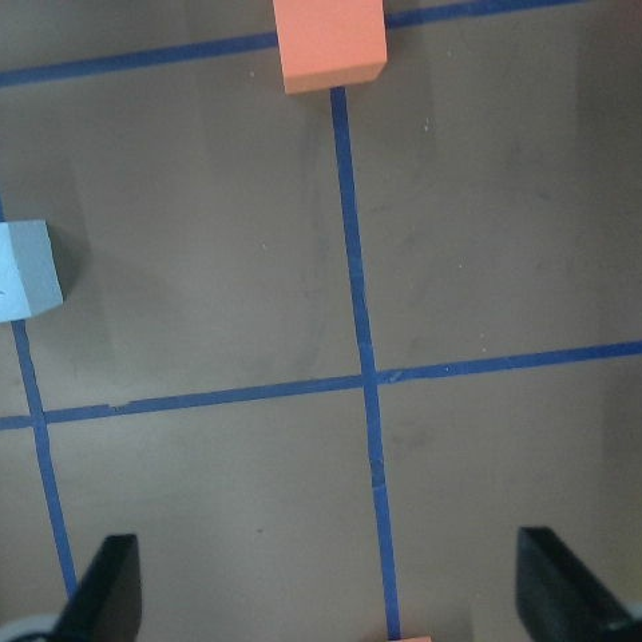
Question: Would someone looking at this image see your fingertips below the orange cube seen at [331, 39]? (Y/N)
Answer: Y.

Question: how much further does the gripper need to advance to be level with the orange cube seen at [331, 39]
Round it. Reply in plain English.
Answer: The orange cube seen at [331, 39] lies ahead of the gripper tips, along the gripper axis, by 21 centimetres.

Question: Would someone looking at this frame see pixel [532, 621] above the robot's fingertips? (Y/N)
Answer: N.

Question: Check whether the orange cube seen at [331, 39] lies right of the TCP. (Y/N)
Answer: Y

